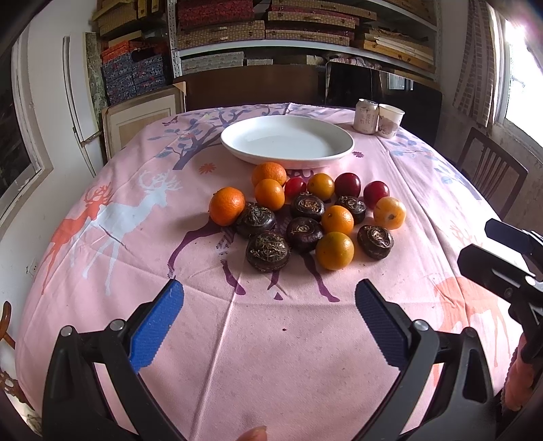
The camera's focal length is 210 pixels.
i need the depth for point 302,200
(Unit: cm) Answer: Its depth is about 24.5 centimeters.
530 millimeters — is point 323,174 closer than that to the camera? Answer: Yes.
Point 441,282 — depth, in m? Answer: It's roughly 0.167 meters from the lens.
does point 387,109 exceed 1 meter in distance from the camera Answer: No.
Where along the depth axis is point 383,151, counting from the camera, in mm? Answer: Point 383,151 sits about 402 millimeters away.
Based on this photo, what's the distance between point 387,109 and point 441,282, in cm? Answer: Somewhere around 44.6 centimeters.
